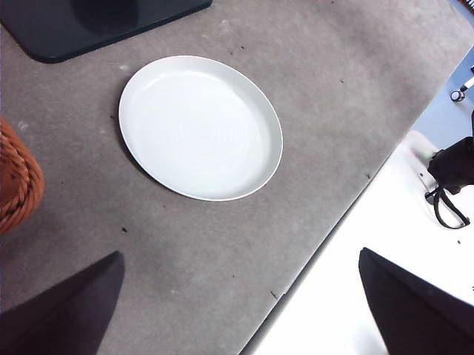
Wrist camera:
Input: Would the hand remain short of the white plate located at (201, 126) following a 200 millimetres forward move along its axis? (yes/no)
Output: yes
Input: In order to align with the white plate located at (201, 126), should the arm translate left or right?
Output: left
